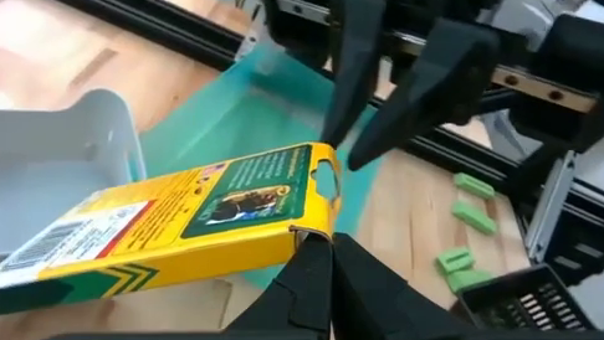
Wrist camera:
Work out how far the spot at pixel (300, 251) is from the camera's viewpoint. 9.2 centimetres.
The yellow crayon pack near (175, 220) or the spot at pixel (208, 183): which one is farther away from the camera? That's the spot at pixel (208, 183).
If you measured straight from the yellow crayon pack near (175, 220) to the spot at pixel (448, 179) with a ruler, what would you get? Around 51.3 centimetres, point to point.
